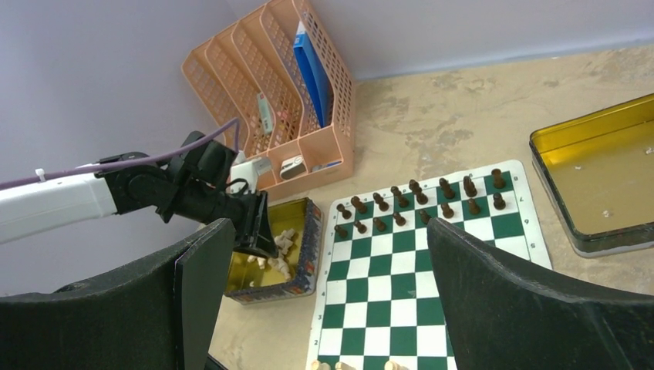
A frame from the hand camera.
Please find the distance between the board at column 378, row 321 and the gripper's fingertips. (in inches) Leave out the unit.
14.4

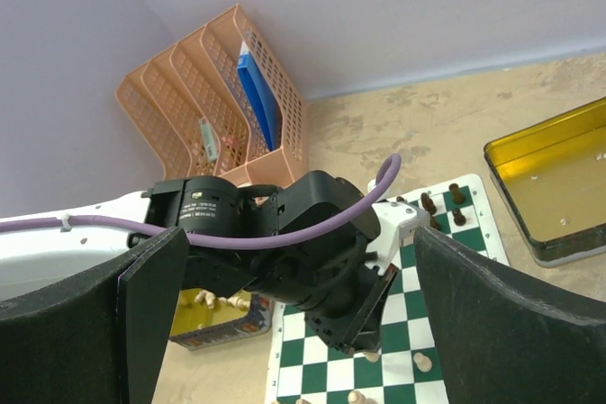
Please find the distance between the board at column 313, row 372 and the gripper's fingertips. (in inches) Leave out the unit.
16.4

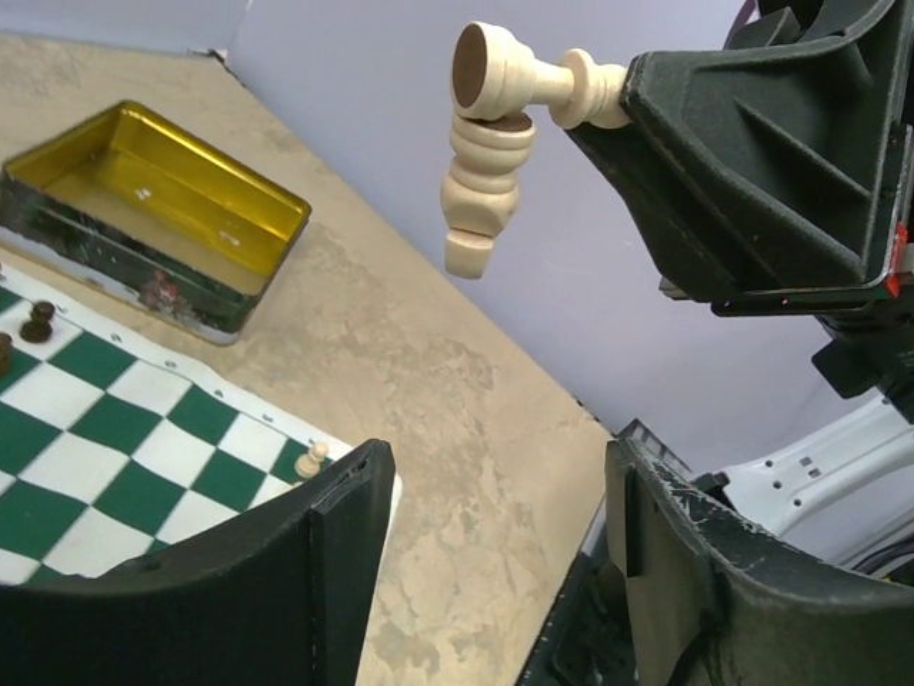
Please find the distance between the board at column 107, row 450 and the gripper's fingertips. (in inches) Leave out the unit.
12.7

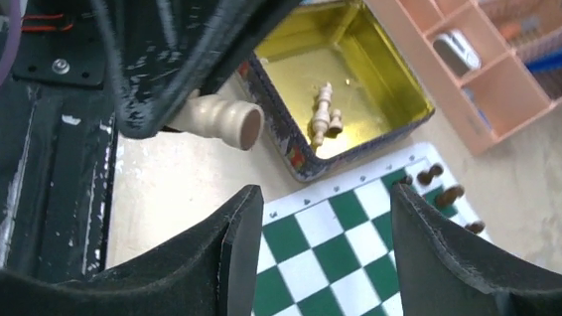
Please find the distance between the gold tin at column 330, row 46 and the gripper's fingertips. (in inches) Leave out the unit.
15.7

